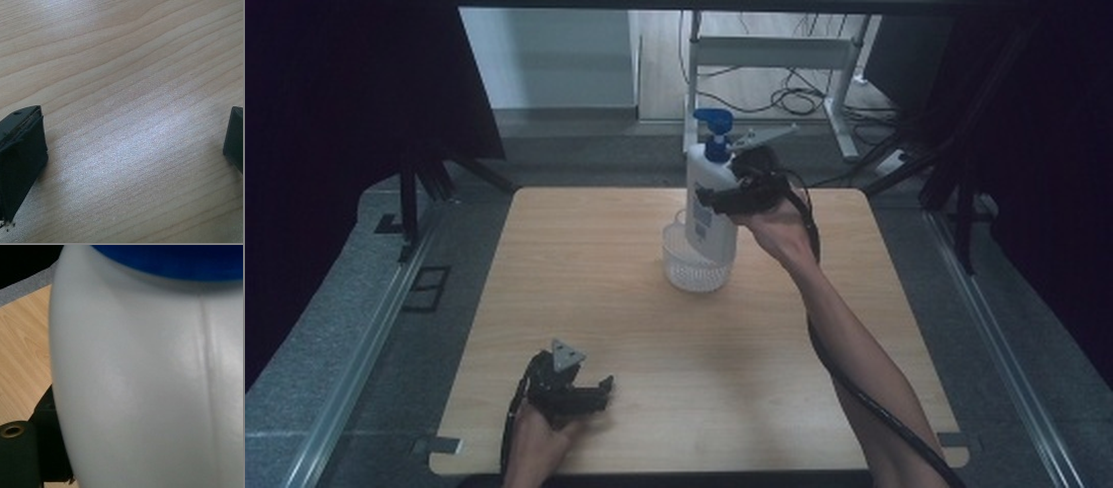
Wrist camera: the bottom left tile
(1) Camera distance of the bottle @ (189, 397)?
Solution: 5.6 cm
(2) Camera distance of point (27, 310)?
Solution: 49.4 cm
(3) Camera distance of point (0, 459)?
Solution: 6.7 cm
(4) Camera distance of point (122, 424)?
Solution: 5.8 cm
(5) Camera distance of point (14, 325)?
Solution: 46.8 cm
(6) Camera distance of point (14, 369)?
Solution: 40.7 cm
